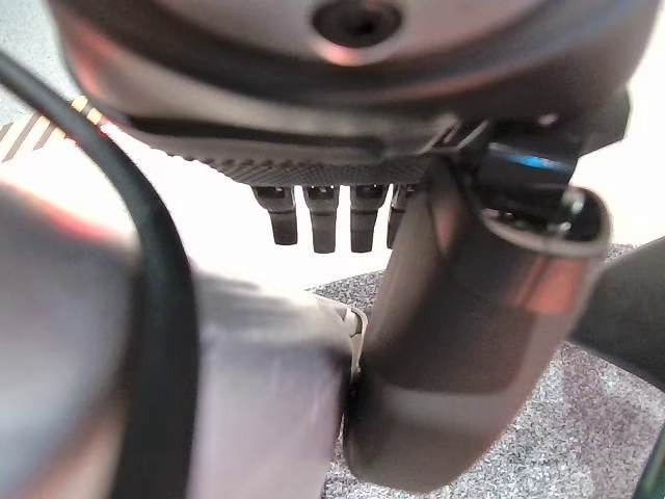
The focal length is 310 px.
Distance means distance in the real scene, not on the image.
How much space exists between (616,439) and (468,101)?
635mm

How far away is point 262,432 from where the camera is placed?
6.3cm

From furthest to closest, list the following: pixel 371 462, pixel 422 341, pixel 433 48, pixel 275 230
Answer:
pixel 275 230 → pixel 371 462 → pixel 422 341 → pixel 433 48

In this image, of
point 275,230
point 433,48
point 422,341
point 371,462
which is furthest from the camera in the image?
point 275,230

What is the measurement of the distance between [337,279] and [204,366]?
465 millimetres

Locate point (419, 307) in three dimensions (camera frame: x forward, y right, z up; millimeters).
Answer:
(66, 15, -9)

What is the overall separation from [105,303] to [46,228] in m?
0.016

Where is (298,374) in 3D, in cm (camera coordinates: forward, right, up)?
(7.1, -1.1, -2.5)

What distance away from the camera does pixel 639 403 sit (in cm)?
47.9

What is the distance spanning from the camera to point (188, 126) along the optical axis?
0.191 ft

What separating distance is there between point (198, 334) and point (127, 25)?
0.047 metres

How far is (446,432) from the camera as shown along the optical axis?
7.5 cm

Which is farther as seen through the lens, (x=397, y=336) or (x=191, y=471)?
(x=397, y=336)

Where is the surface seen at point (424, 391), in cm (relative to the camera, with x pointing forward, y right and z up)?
(7.0, 1.7, -2.8)

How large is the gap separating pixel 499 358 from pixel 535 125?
1.69 inches

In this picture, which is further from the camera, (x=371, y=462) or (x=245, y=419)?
(x=371, y=462)

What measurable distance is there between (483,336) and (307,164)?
52mm

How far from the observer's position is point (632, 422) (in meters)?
0.472

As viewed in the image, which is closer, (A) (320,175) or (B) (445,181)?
(B) (445,181)

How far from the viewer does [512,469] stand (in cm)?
46.7

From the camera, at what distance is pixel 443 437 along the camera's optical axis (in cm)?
7.6

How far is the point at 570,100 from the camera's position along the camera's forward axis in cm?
5.1

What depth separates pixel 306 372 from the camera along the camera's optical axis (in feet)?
0.240
